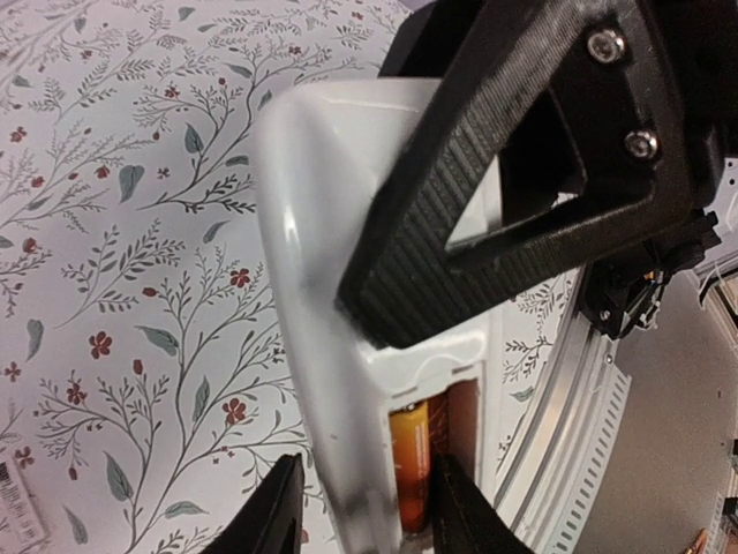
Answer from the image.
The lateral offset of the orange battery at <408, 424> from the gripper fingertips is 0.3 in to the right.
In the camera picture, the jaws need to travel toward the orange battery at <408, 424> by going up.
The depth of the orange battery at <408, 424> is 2.9 in.
